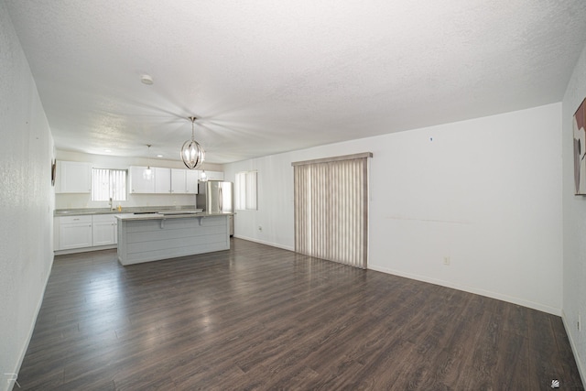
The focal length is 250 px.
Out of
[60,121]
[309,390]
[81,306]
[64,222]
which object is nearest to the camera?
[309,390]

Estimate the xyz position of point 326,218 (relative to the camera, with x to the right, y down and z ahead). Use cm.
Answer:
(74, 50, 561)

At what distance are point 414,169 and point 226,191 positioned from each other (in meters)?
5.96

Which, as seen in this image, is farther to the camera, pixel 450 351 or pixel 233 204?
pixel 233 204

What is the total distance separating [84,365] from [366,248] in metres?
4.19

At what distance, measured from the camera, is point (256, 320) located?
9.34 feet

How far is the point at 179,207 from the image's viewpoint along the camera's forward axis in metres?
8.32

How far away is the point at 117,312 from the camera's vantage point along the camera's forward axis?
3021mm

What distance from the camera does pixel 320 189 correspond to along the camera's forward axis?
18.8 feet

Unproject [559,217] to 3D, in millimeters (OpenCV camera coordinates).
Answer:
(3147, 259, 3004)

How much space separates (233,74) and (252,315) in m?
2.59

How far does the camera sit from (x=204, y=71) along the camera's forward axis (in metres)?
2.28

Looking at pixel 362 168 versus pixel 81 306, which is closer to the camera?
pixel 81 306

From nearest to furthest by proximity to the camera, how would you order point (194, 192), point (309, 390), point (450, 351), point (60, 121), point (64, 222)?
point (309, 390) < point (450, 351) < point (60, 121) < point (64, 222) < point (194, 192)

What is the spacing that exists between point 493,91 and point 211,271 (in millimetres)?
4828

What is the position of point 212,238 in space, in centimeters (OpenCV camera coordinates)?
(-198, 106, 629)

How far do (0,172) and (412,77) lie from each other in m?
3.12

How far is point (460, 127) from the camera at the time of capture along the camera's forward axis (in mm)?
3750

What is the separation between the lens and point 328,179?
18.2 feet

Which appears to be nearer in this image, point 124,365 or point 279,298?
point 124,365

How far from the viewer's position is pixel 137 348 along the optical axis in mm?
2330

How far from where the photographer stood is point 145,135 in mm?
4668

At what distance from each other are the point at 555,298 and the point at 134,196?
8.99 m
